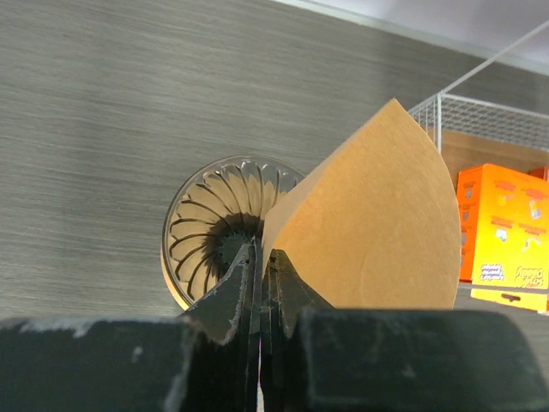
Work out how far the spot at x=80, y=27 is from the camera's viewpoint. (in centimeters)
37.9 centimeters.

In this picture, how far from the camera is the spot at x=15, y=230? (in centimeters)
34.1 centimeters.

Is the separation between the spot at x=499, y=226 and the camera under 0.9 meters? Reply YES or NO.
YES.

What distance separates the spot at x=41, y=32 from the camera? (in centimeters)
36.9 centimeters.

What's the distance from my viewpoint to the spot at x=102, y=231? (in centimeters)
36.1 centimeters.

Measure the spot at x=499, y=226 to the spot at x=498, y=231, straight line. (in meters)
0.006 meters.

